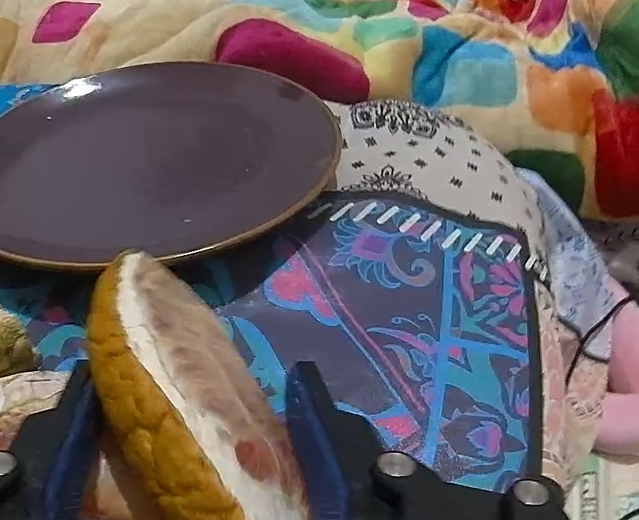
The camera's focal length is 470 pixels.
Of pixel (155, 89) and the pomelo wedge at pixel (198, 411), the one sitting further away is pixel (155, 89).
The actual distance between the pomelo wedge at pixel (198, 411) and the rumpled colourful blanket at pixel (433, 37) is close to 50.5 cm.
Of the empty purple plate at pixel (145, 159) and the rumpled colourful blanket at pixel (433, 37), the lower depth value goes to the empty purple plate.
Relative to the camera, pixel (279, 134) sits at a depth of 22.7 cm.
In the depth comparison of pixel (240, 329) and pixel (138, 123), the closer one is pixel (240, 329).
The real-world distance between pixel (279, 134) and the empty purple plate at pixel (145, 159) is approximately 6.8 cm.
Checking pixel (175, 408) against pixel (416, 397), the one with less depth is pixel (175, 408).
